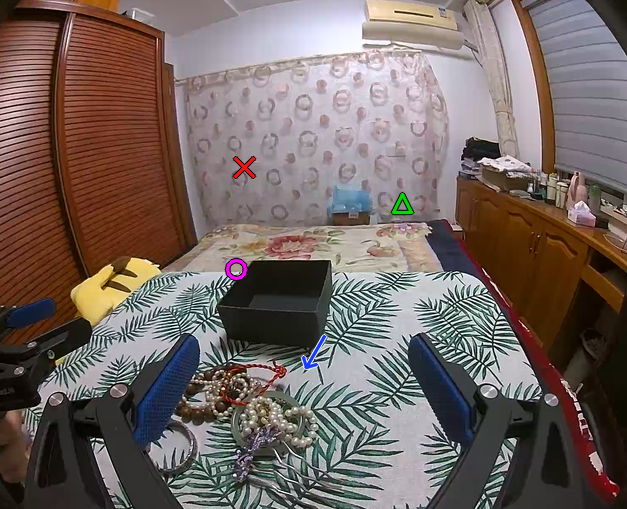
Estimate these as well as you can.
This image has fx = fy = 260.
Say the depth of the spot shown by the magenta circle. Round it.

Its depth is about 1.1 meters.

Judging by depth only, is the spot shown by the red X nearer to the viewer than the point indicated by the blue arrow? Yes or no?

no

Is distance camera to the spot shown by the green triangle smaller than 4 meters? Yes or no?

yes

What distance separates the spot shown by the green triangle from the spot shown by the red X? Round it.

Close to 1.4 meters.

